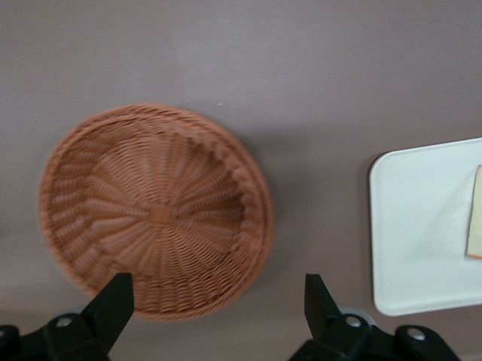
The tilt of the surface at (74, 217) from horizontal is 53°.
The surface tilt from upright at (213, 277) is 44°.
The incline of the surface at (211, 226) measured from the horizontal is 1°.
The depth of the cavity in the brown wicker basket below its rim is 5 centimetres.
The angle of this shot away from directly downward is 15°.
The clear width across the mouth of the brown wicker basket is 28 centimetres.
